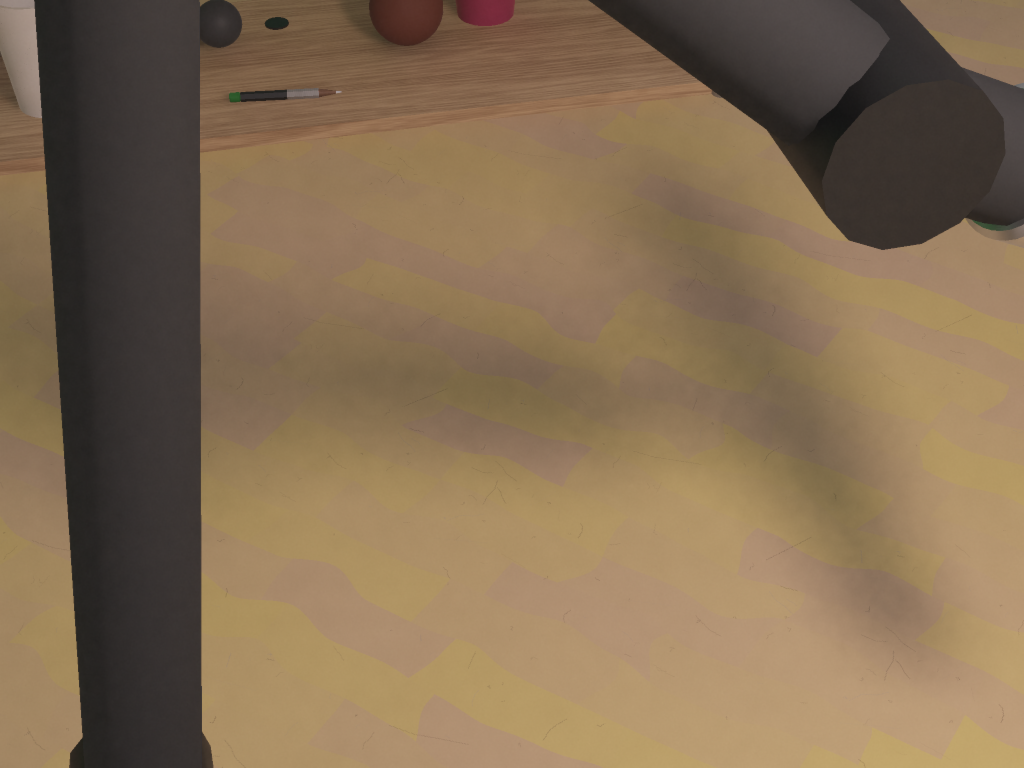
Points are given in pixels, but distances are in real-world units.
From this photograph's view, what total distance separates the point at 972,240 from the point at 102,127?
0.94m

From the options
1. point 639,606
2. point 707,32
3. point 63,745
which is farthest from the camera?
point 639,606

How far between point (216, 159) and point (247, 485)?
0.41 m

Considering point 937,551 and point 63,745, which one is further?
point 937,551

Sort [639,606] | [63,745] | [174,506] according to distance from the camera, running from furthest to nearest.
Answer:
[639,606], [63,745], [174,506]

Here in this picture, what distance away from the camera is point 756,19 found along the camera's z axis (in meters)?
0.54

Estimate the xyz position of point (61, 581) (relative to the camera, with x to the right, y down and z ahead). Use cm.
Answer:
(-27.6, 12.1, 106.0)

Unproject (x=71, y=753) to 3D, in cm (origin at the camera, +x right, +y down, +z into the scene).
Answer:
(-20.0, 16.7, 78.3)

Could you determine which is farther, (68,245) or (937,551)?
(937,551)

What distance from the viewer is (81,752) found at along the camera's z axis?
0.78 meters

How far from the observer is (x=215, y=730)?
0.97 meters

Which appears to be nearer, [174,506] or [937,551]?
[174,506]

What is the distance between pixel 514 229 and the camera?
4.454ft

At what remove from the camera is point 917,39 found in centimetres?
57.5

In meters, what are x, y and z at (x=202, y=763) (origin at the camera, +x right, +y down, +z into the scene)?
(-0.139, 0.171, 0.777)

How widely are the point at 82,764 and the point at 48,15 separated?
1.250 ft

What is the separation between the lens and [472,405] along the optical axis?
1.19 metres

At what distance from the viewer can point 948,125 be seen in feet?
1.85

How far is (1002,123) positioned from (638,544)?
554 mm

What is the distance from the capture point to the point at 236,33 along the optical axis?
154.9cm

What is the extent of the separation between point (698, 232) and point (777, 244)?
0.204 feet

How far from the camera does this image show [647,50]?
5.111 ft

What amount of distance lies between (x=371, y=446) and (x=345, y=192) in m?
0.32
